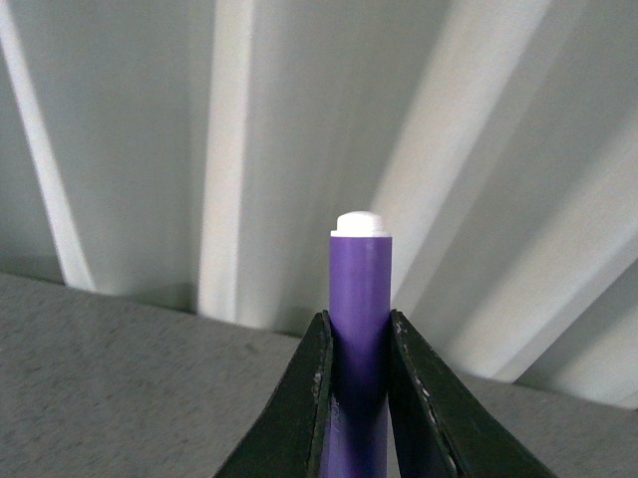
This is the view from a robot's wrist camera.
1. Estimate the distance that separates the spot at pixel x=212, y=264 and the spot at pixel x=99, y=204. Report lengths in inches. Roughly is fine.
4 inches
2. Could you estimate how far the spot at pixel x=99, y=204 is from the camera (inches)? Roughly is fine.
14 inches
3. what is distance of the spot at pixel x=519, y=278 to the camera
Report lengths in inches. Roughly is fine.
15 inches
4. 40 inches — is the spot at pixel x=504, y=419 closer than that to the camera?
Yep
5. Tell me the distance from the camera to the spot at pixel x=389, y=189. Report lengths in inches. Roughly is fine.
12 inches
